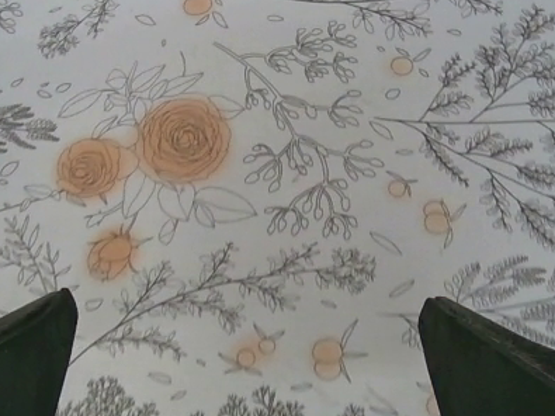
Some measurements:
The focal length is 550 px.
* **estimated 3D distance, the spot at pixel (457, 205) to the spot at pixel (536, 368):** 13.2 cm
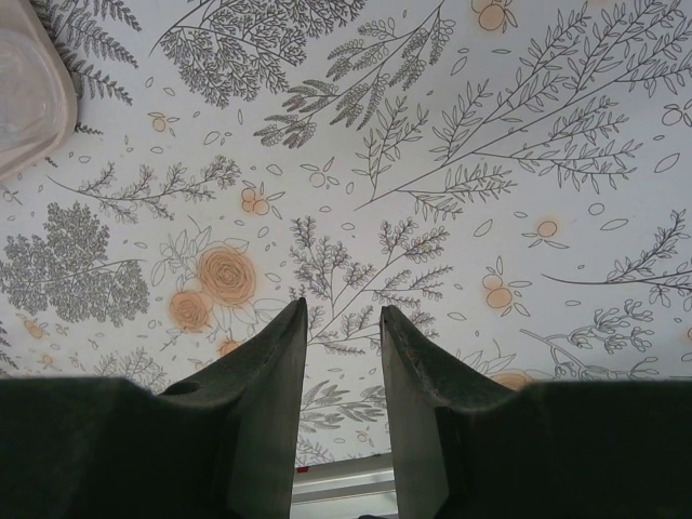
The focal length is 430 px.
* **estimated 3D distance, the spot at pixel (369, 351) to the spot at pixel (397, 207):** 9.0 cm
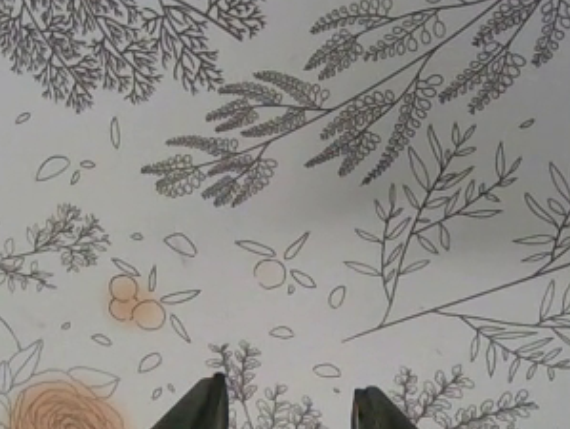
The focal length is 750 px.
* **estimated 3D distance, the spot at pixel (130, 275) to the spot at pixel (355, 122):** 7.2 cm
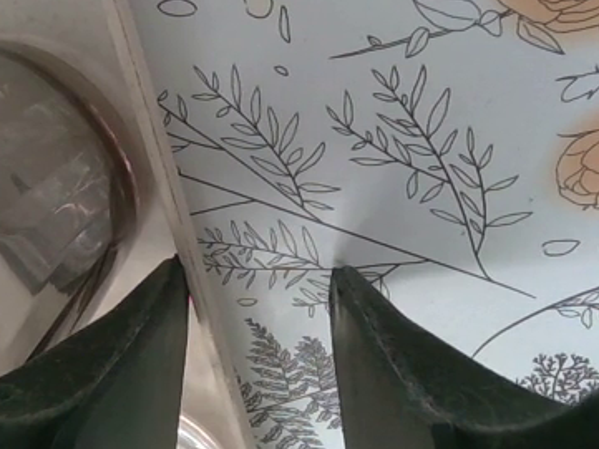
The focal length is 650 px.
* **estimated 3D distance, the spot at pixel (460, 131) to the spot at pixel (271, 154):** 3.9 cm
